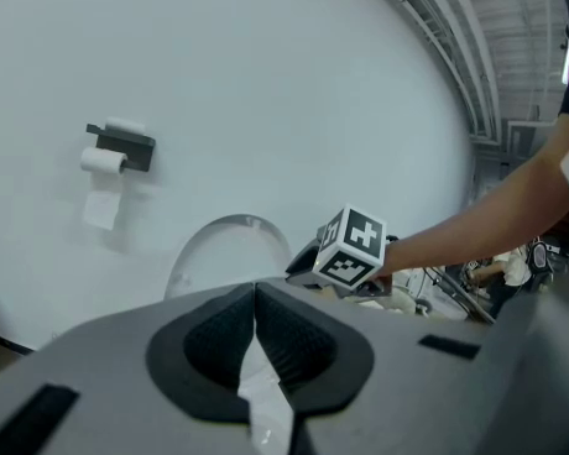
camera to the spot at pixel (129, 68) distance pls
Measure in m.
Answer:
0.287 metres
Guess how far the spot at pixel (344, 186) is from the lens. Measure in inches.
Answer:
32.1 inches
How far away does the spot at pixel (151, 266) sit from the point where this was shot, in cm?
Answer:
52.0 centimetres
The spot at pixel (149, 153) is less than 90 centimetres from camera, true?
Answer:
yes
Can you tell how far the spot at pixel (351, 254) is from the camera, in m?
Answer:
0.212 metres
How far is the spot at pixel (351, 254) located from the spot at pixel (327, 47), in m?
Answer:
0.839 metres
